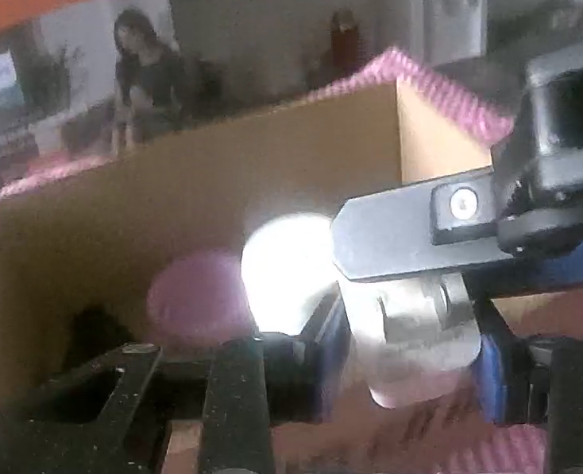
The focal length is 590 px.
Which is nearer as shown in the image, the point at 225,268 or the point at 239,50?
the point at 225,268

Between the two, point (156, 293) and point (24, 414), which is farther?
point (156, 293)

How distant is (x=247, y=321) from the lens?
1.153 ft

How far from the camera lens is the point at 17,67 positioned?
2.878ft

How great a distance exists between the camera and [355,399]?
0.682 ft

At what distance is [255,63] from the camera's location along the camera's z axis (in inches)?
63.73

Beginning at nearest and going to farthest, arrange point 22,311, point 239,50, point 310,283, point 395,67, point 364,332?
point 364,332, point 310,283, point 22,311, point 395,67, point 239,50

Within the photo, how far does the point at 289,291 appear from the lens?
0.242 metres

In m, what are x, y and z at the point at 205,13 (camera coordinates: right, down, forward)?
(-0.248, -0.588, 1.517)

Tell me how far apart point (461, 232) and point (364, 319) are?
0.099 ft

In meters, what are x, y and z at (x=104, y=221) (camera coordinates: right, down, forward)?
(-0.117, -0.008, 0.360)

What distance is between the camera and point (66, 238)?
35.7cm

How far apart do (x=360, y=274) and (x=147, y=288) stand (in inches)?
11.99

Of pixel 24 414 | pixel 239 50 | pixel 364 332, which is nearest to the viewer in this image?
pixel 24 414

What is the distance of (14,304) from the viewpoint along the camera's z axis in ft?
1.137

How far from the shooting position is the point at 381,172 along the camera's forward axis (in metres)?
0.405

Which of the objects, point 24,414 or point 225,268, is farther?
point 225,268

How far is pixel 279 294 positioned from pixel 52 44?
0.816 meters

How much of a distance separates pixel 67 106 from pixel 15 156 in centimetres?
13.0

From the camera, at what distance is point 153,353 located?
0.331ft

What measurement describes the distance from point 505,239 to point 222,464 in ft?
0.165

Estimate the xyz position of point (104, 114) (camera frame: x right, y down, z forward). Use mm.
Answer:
(-332, -202, 993)

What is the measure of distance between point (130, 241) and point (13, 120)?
2.275 ft
